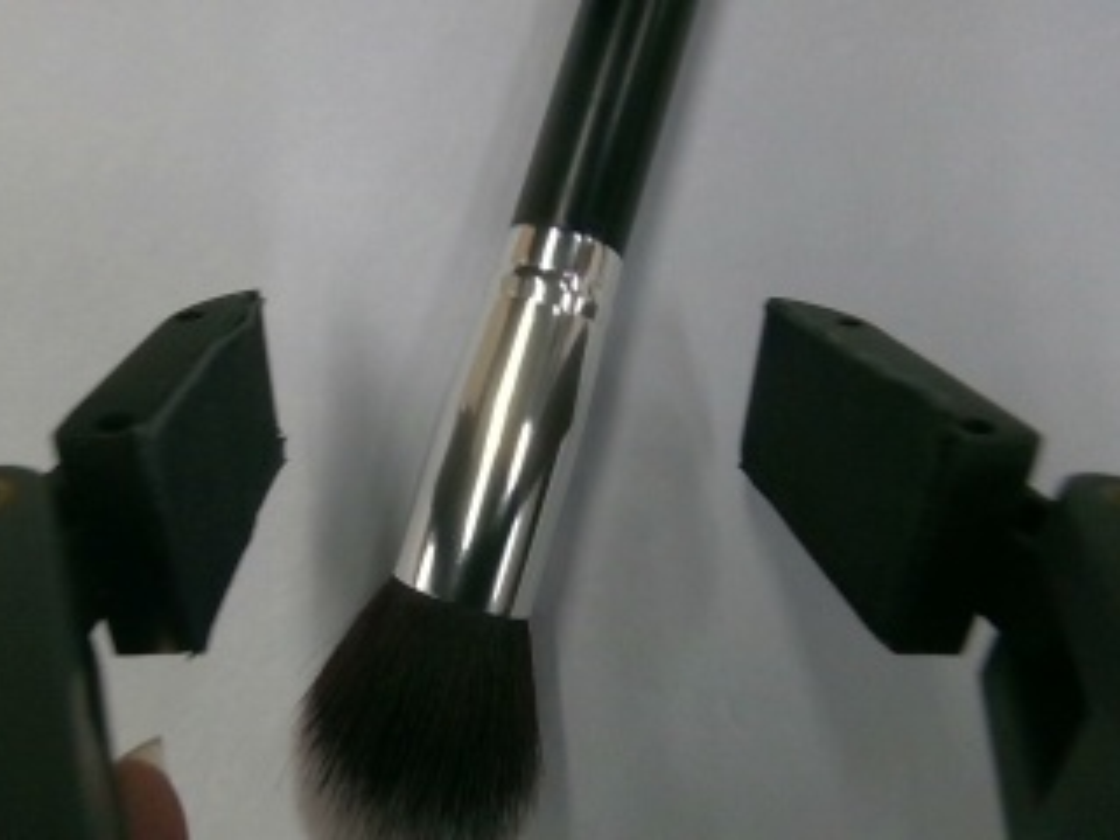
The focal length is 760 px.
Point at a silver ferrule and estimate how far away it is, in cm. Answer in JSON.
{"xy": [491, 488], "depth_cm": 10.0}
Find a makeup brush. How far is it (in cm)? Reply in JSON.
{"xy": [421, 743], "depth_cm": 9.1}
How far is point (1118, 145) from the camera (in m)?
0.112
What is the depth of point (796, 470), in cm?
9.4
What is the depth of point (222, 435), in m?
0.084
